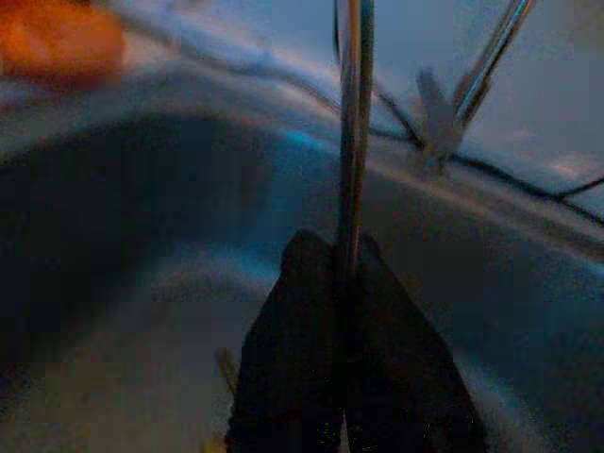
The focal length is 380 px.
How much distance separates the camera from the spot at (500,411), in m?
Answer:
approximately 0.347 m
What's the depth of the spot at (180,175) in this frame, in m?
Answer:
approximately 0.311 m
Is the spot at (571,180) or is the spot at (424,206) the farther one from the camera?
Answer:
the spot at (571,180)
